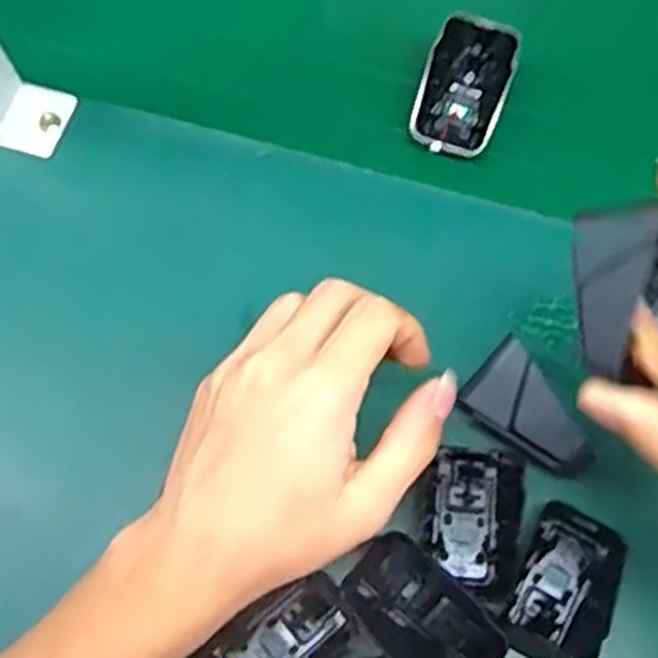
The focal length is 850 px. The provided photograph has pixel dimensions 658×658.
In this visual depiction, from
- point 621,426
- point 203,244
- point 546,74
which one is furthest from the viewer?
point 546,74

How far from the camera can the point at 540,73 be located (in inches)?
34.85

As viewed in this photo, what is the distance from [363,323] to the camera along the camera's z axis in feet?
1.04

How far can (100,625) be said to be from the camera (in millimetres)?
304

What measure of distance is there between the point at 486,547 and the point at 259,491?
0.15 meters

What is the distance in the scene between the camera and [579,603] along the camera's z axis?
38.7 cm

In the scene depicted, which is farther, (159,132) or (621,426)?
(159,132)

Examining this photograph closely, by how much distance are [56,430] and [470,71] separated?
0.30 metres

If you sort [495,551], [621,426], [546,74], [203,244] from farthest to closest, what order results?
[546,74] > [203,244] > [495,551] > [621,426]

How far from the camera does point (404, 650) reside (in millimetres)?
374

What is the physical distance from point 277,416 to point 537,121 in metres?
0.69

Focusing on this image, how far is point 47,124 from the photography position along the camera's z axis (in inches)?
19.41

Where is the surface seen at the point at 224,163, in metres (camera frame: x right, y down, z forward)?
(-0.058, -0.093, 0.485)

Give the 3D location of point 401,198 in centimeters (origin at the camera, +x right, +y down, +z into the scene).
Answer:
(3.9, -7.0, 46.0)

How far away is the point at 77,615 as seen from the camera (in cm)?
31.4

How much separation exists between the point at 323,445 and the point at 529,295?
0.18 meters

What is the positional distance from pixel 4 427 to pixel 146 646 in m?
0.18

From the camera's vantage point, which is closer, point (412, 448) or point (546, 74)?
point (412, 448)

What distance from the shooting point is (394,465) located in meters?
0.31

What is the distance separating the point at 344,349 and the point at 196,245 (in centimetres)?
18.7

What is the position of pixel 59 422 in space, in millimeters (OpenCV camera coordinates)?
(-138, 48, 440)

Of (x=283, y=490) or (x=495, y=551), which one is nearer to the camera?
(x=283, y=490)

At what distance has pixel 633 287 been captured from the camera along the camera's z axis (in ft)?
0.94
